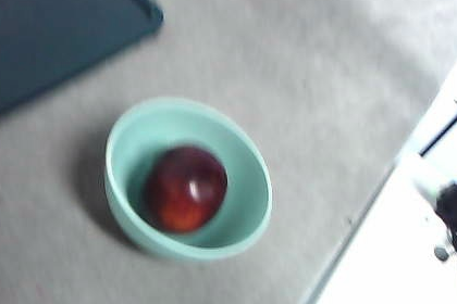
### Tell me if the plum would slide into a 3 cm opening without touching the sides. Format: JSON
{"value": false}

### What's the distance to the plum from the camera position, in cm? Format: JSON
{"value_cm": 33.3}

